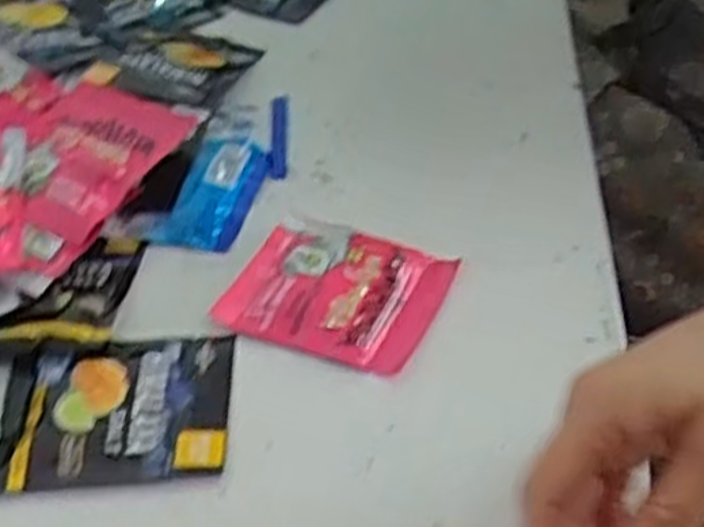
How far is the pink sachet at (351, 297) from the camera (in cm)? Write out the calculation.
Edge pixels: (244, 265), (432, 322)
True size ~ 10.3 cm
Size in pixels = sqrt((432 - 244)**2 + (322 - 265)**2) = 196 px
Focal length ~ 1020 px
Depth = focal length * true size / size in pixels = 1020 * 10.3 / 196 = 53.6 cm
